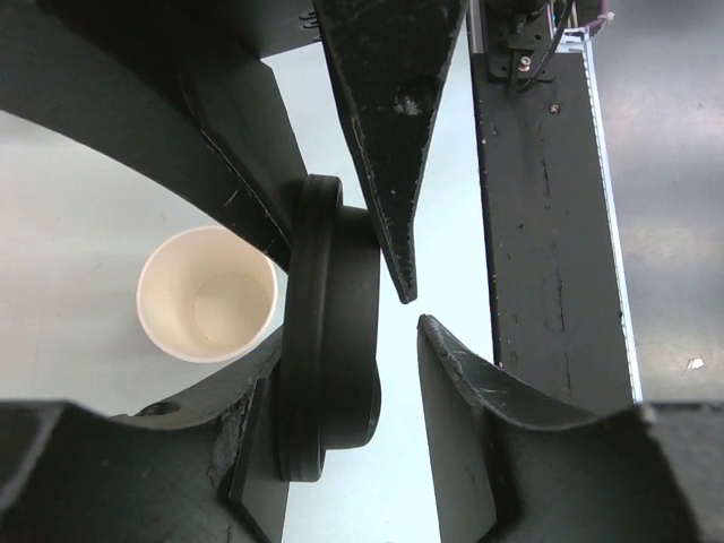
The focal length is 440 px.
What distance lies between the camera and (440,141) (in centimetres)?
42.4

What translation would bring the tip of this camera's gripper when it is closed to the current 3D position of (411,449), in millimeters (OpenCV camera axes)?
(39, 125, 211)

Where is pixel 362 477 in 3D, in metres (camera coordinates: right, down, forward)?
(-0.003, 0.162, 0.351)

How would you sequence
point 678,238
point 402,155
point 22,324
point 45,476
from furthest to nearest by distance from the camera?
1. point 678,238
2. point 22,324
3. point 402,155
4. point 45,476

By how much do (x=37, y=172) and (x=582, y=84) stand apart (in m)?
0.52

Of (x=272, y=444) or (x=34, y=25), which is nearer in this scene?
(x=34, y=25)

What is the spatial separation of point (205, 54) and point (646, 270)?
1.474 feet

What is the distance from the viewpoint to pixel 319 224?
10.9 centimetres

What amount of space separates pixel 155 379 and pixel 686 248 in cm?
49.7

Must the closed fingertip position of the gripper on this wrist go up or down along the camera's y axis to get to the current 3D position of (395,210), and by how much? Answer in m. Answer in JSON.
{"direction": "up", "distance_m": 0.033}

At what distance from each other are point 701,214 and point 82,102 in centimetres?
52.9

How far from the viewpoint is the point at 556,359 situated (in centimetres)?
38.7

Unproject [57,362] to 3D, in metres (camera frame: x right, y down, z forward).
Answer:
(-0.244, 0.069, 0.345)

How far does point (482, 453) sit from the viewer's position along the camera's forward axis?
0.07m

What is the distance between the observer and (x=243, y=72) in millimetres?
98

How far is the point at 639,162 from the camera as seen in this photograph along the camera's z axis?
0.44 m

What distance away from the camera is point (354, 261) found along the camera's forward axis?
0.366 ft

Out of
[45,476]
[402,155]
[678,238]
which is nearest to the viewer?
[45,476]

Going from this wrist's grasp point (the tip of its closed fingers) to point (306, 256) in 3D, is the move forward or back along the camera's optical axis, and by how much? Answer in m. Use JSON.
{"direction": "back", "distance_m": 0.044}

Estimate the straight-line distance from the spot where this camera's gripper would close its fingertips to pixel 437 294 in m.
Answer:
0.25

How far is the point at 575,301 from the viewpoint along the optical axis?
15.74 inches

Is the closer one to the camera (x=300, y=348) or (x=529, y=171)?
(x=300, y=348)

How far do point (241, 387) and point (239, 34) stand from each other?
0.255 feet

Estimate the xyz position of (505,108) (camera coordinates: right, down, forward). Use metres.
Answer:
(0.138, -0.166, 0.437)

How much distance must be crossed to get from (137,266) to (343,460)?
23.4 cm

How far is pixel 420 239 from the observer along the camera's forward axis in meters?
0.40
